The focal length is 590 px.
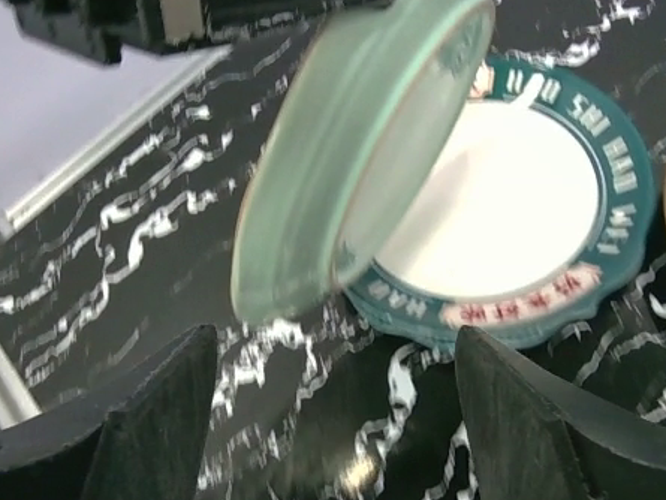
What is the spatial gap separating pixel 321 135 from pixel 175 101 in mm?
353

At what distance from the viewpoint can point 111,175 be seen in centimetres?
47.5

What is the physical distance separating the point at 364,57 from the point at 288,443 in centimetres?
23.3

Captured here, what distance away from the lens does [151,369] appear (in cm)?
11.2

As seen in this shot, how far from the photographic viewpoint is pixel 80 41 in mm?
108

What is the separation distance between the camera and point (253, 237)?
0.209 m

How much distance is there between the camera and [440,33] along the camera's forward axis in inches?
7.60

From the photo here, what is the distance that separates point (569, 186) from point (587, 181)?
1.0cm

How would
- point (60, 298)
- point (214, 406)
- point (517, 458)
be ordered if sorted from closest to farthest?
point (517, 458), point (214, 406), point (60, 298)

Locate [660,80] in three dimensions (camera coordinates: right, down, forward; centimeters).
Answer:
(22.1, -11.5, 39.2)

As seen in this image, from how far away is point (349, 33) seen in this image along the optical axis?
0.567ft

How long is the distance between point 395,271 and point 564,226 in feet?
0.330

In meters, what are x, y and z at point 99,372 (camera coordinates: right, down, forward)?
(-0.155, 0.081, 0.388)

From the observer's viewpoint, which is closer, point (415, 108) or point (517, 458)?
point (517, 458)

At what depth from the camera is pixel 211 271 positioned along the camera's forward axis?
40.5 centimetres

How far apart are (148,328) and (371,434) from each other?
16.9 cm

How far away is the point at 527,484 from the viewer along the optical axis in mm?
93

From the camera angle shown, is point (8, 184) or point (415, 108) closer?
point (415, 108)

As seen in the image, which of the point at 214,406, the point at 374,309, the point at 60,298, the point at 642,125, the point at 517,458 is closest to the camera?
the point at 517,458

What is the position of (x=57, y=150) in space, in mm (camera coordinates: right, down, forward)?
(-250, -90, 534)

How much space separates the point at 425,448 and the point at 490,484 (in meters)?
0.206

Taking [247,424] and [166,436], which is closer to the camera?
[166,436]

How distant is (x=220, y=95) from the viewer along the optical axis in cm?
49.0
